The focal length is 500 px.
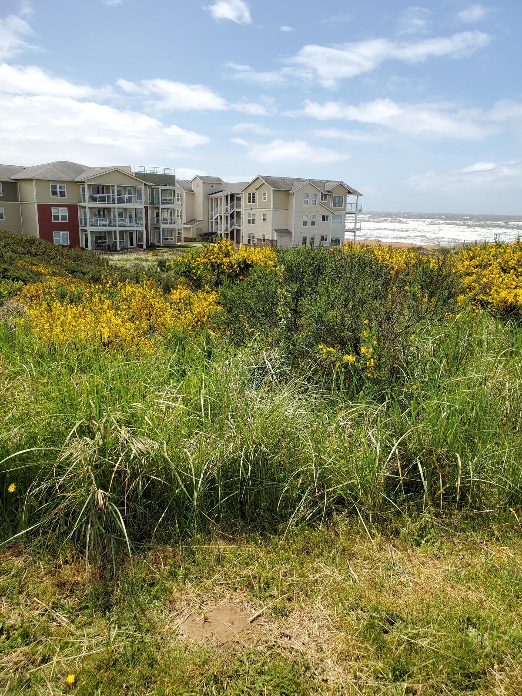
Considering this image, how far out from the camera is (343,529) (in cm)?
362

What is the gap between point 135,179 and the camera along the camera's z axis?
156 ft

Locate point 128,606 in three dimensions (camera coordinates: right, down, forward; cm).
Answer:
(-77, 150, 292)

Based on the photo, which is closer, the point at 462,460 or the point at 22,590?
the point at 22,590

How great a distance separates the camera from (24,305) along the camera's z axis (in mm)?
10227

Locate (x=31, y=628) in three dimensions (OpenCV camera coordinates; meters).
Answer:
(-1.26, 1.54, 2.76)

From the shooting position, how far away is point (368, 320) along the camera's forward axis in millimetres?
5688

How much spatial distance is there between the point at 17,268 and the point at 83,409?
1608 centimetres

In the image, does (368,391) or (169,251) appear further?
(169,251)

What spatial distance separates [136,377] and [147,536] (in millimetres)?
1459

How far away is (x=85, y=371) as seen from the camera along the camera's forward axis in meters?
4.80

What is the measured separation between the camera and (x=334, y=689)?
2.45 metres

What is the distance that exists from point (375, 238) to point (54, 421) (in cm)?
7260

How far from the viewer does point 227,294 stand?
7824mm

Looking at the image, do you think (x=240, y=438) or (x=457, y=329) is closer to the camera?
(x=240, y=438)

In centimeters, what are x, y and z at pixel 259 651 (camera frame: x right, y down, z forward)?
(-1, 161, 267)

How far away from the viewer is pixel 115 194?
46.6 meters

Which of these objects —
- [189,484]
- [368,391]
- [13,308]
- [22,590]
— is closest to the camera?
[22,590]

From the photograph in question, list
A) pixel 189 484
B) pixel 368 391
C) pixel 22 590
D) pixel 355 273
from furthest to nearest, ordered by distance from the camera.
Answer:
pixel 355 273 → pixel 368 391 → pixel 189 484 → pixel 22 590

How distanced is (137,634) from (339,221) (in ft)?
177

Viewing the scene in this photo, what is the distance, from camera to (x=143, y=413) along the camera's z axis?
3889 millimetres

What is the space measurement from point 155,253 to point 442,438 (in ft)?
135

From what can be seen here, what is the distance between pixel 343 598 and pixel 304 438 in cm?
137
